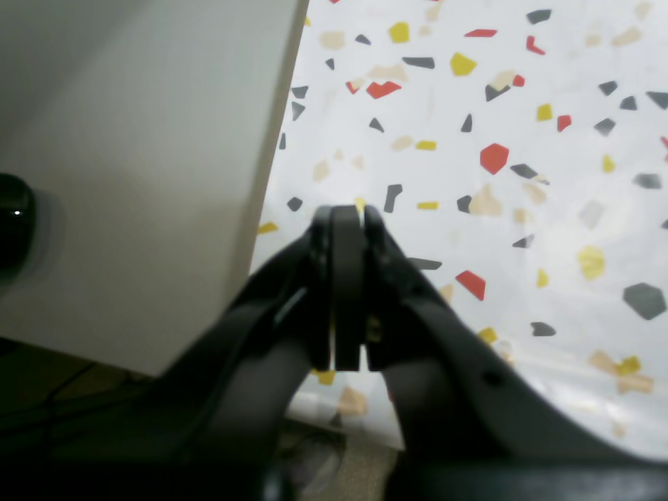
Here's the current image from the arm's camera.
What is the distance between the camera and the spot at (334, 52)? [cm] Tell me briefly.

Approximately 20.2 centimetres.

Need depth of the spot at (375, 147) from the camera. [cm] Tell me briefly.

That's 19.2 centimetres.

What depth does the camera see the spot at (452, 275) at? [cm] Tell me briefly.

About 17.5 centimetres.

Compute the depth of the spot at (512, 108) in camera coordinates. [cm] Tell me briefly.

Depth: 18.0 centimetres.

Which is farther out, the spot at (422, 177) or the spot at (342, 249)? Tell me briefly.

Probably the spot at (422, 177).

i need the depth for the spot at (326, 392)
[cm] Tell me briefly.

I'd say 16.2 centimetres.

